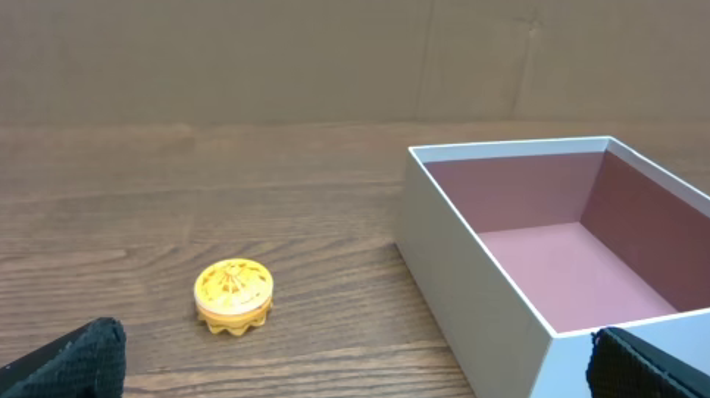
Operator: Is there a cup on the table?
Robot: No
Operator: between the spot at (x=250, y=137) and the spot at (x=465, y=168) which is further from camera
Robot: Looks like the spot at (x=250, y=137).
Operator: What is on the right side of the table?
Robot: An open box
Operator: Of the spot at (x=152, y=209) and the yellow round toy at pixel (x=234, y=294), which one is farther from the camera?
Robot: The spot at (x=152, y=209) sits farther back.
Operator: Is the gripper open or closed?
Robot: Open
